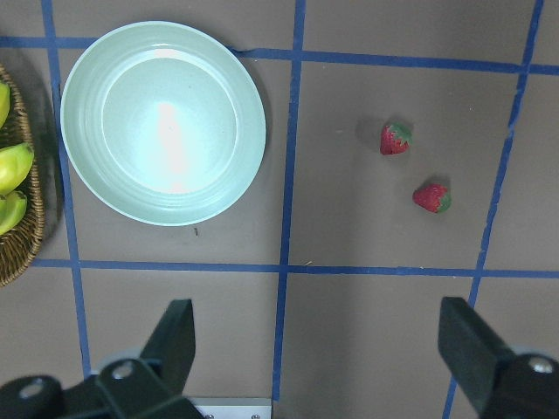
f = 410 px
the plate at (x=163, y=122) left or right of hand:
left
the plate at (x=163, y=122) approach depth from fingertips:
0.271 m
